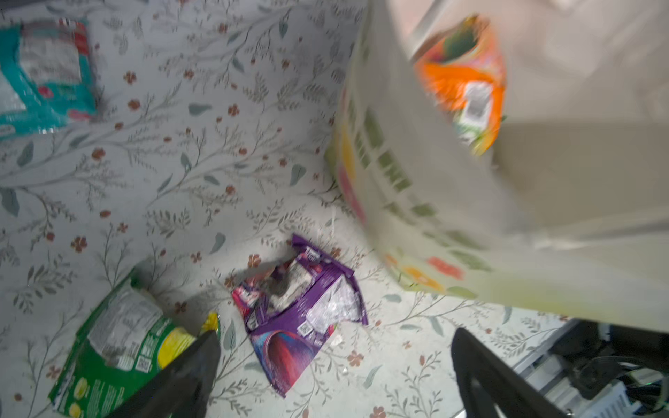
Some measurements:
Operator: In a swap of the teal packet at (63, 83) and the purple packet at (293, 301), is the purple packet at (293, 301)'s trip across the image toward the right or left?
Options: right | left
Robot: left
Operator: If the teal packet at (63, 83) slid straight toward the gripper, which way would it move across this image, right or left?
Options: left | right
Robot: right
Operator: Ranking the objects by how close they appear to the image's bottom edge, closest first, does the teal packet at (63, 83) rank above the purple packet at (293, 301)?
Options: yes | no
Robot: no
